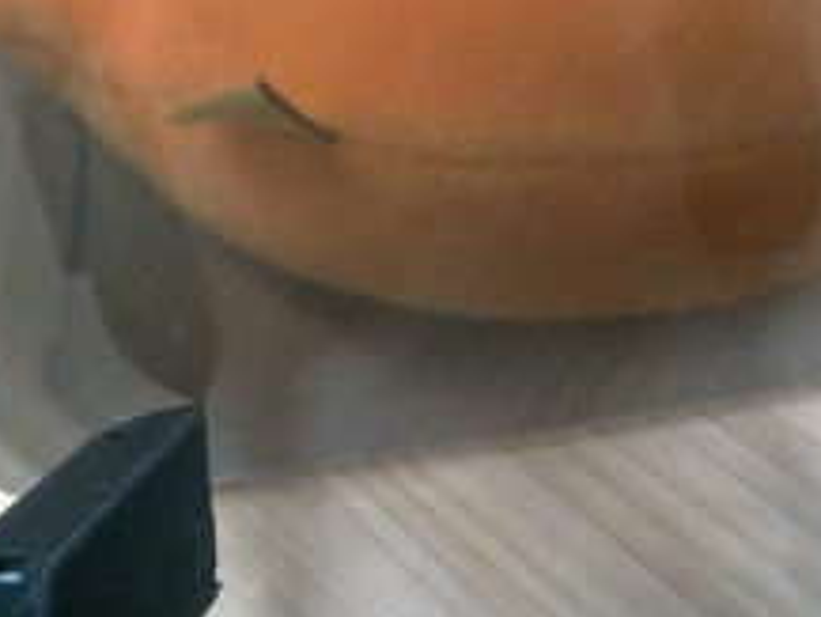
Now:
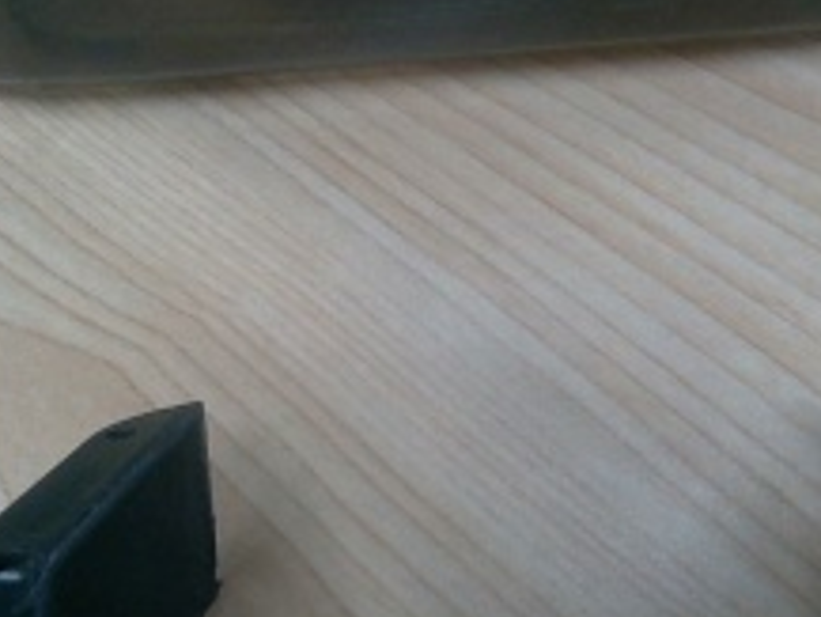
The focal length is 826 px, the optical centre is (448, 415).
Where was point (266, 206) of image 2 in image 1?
[324, 549]
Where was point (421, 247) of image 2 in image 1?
[495, 609]
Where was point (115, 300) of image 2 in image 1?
out of view
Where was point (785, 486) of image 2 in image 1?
out of view
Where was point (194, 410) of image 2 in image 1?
on the gripper
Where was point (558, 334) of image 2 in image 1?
out of view
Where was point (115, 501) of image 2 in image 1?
on the gripper
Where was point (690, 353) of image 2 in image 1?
out of view
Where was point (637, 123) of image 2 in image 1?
[725, 444]
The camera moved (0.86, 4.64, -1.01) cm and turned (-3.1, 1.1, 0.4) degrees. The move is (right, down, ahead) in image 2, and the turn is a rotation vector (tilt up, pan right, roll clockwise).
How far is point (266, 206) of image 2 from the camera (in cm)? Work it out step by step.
Same point in image 1: (324, 549)
Lens distortion: small
With the camera's turn undone = (324, 549) rotated by (3.1, -1.1, -0.4) degrees = (309, 505)
Parallax in y = 505 - 206 = 299 px
Pixels from centre = 505 - 415 = 90 px
Depth = (focal length * move down - pixels from centre * move ahead) / parallax = (826 * 4.64 - 90 * (-1.01)) / 299 = (3832.64 - (-90.9)) / 299 = 3923.54 / 299 = 13.1 cm
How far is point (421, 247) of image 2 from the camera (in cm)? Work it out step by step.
Same point in image 1: (495, 609)
Lens distortion: small
With the camera's turn undone = (495, 609) rotated by (3.1, -1.1, -0.4) degrees = (480, 562)
Parallax in y = 562 - 247 = 315 px
Pixels from centre = 562 - 415 = 147 px
Depth = (focal length * move down - pixels from centre * move ahead) / parallax = (826 * 4.64 - 147 * (-1.01)) / 315 = (3832.64 - (-148.47)) / 315 = 3981.11 / 315 = 12.6 cm
